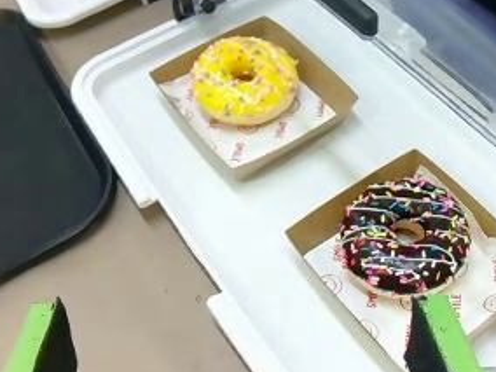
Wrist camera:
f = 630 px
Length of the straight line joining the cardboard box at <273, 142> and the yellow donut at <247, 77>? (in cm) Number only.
6.5
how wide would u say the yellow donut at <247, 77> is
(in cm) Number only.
9.1
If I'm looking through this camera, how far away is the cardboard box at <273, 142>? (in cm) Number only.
53.3
